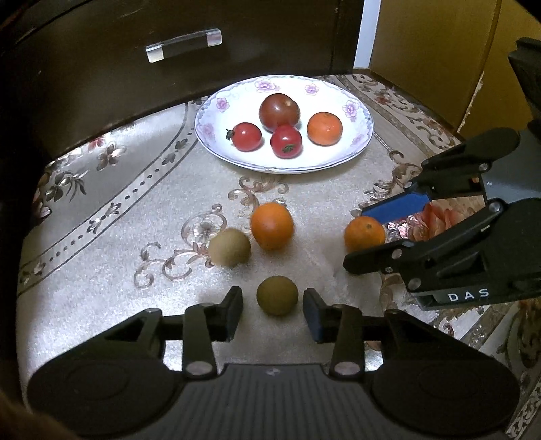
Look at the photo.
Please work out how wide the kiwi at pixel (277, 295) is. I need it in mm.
25 mm.
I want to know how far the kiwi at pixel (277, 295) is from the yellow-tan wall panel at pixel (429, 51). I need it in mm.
864 mm.
